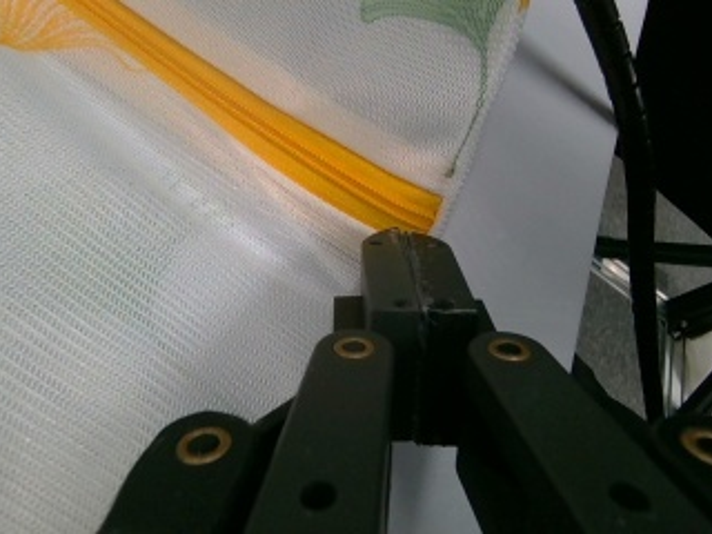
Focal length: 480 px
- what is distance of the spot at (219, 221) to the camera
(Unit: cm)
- It's about 10.4 centimeters away.
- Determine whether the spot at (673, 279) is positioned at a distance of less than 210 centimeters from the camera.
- yes
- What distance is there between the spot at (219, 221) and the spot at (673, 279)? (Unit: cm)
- About 127.5 centimeters, straight-line.
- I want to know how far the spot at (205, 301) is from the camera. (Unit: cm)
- The spot at (205, 301) sits about 9.4 centimeters away.
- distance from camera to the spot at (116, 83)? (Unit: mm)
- Approximately 108 millimeters.
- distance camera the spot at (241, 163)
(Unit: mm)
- 113 millimeters from the camera.
